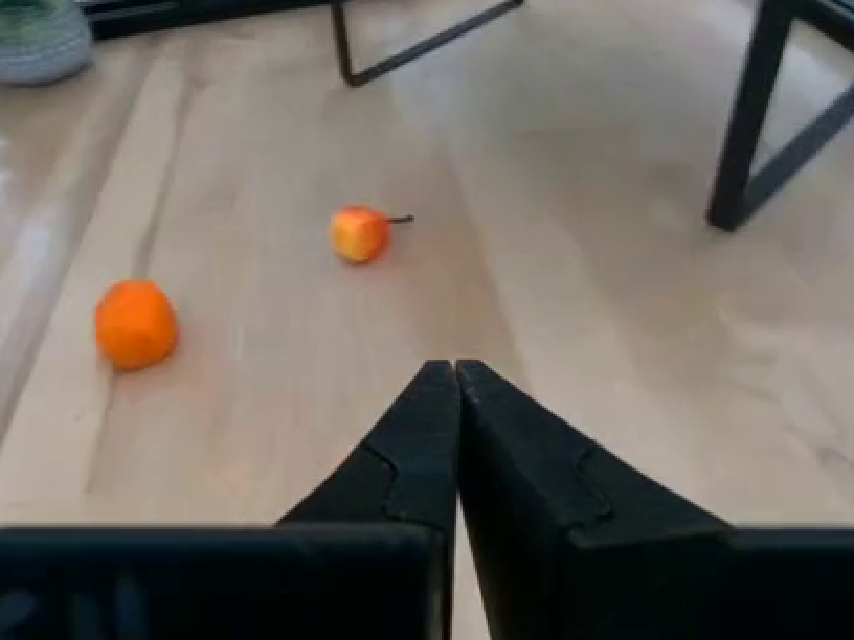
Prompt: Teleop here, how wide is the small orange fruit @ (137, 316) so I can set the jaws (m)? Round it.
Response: 0.04 meters

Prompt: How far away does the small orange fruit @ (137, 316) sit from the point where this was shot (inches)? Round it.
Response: 12 inches

